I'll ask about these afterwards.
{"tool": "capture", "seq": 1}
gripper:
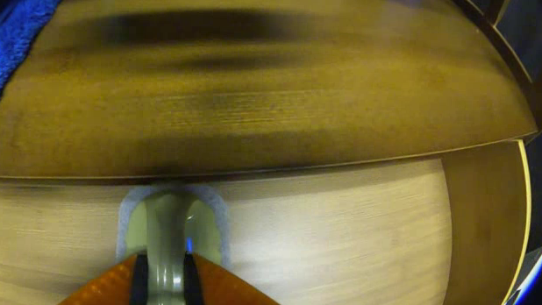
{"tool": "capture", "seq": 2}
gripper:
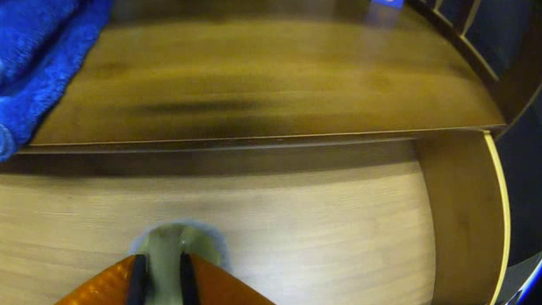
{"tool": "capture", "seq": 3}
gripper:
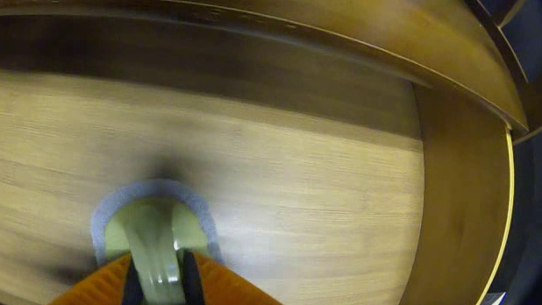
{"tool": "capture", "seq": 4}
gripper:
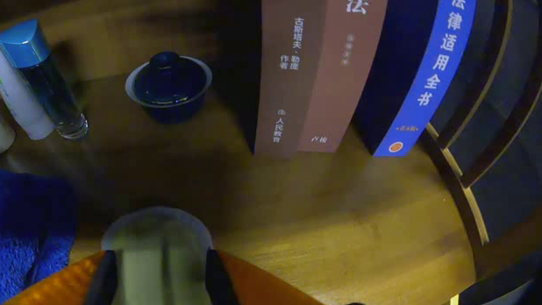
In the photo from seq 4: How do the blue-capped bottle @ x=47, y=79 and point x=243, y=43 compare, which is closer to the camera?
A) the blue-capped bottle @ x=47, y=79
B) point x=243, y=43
A
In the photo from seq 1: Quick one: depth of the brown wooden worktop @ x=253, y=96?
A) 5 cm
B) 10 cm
B
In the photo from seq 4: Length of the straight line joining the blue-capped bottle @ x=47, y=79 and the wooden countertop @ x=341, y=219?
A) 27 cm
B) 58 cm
A
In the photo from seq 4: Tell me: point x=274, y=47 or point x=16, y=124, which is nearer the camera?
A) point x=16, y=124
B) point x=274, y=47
B
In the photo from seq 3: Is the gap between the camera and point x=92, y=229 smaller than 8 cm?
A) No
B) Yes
A
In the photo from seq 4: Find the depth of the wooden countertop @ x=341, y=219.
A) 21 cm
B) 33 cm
A
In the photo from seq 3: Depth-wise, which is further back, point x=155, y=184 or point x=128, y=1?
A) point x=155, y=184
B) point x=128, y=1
A
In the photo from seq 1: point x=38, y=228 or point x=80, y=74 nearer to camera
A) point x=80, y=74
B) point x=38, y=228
A
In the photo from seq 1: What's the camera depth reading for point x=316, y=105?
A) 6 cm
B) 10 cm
B
